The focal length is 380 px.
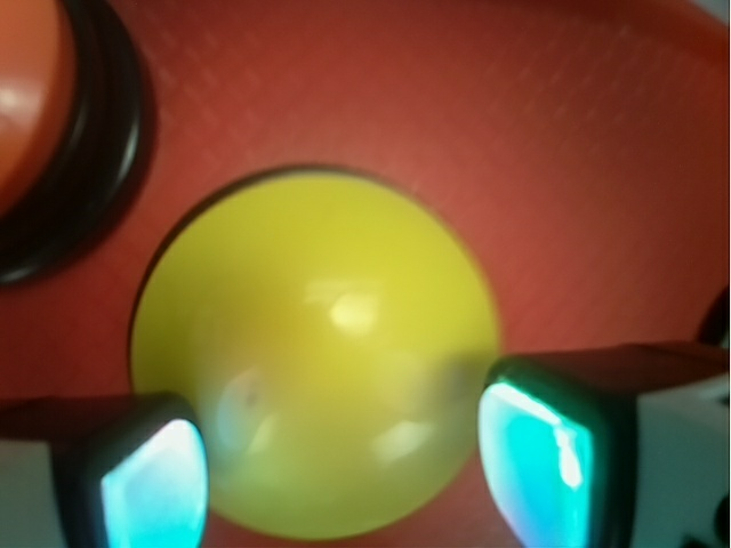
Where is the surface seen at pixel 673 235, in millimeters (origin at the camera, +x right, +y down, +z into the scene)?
(108, -15, 117)

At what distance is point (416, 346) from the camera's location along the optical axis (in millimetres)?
68

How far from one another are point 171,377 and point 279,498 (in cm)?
2.8

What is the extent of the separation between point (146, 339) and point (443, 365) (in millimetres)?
53

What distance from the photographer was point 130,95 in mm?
79

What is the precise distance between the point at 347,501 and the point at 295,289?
0.130ft

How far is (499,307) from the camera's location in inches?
4.16

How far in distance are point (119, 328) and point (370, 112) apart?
0.084 m

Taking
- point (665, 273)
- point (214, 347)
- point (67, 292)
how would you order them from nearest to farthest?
point (214, 347), point (67, 292), point (665, 273)

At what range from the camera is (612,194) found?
0.112m

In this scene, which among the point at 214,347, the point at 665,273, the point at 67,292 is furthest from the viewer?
the point at 665,273

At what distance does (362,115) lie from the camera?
0.099 m

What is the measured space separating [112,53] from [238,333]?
2.60 inches

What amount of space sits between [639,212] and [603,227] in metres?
0.016

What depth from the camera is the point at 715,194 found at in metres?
0.120

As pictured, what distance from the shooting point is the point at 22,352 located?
86 millimetres

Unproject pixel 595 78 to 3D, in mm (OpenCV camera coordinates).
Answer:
(79, -64, 112)

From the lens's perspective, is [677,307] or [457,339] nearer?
[457,339]

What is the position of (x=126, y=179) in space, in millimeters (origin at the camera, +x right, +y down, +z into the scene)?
(-49, -22, 82)

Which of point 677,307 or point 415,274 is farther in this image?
point 677,307

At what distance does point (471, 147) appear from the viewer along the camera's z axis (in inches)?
4.11

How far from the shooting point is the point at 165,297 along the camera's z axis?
0.213 ft

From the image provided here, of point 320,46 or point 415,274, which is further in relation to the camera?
point 320,46
